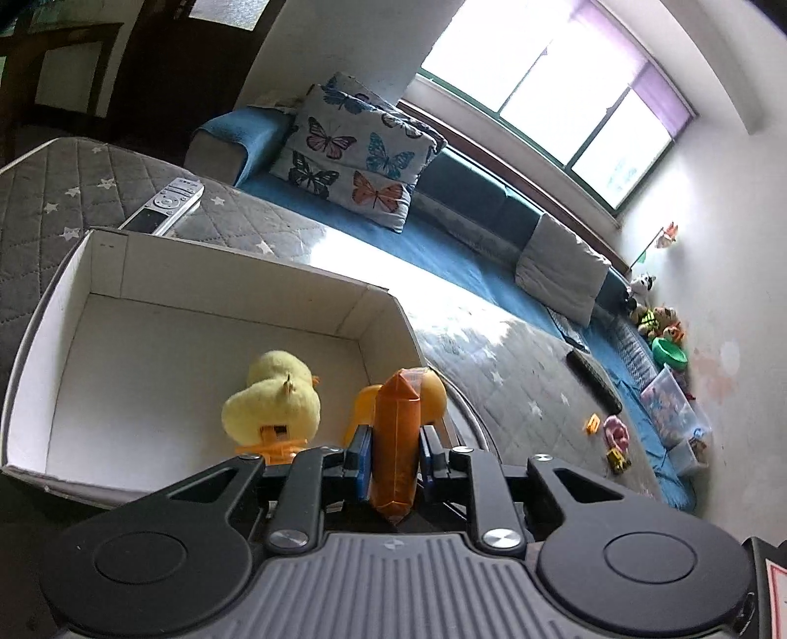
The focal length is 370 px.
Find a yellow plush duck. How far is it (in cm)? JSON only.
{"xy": [273, 403], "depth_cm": 21.7}
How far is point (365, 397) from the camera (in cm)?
26.7
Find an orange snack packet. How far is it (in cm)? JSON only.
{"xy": [395, 443], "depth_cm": 12.9}
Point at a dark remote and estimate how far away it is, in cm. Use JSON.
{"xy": [595, 381], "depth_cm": 64.2}
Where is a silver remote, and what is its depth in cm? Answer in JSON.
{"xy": [165, 204], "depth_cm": 33.9}
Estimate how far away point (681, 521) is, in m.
0.053
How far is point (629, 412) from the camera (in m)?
1.519
